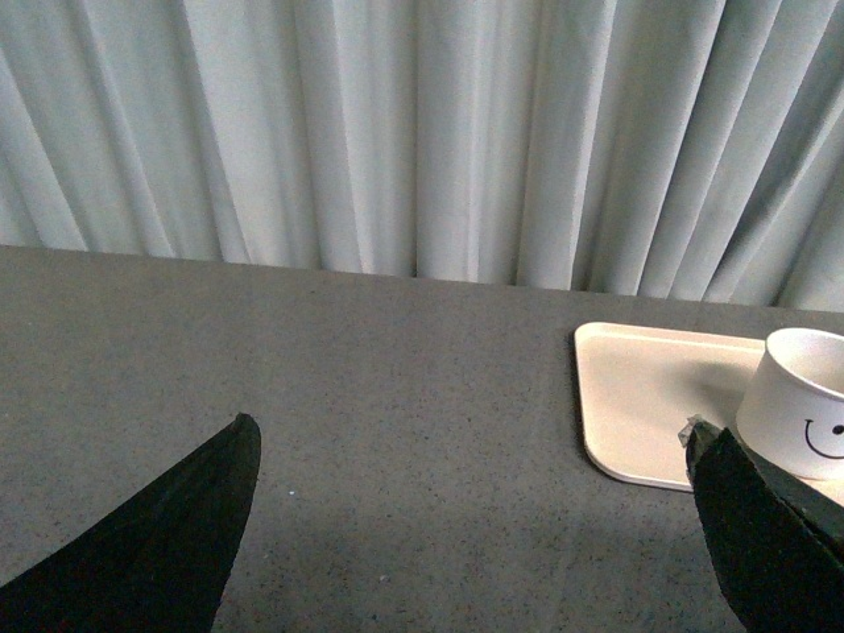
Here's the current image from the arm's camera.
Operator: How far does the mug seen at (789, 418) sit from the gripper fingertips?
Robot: ~37.1 centimetres
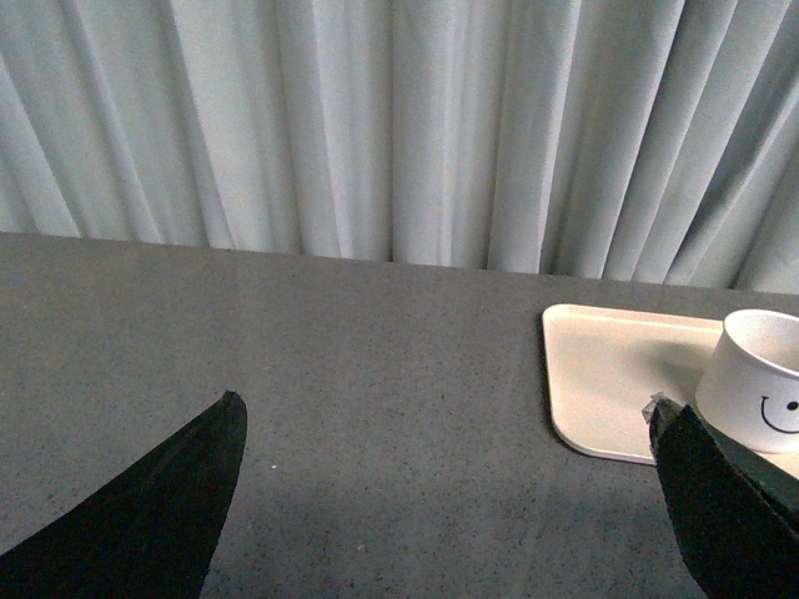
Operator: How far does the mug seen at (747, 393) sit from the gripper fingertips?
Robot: ~36.8 centimetres
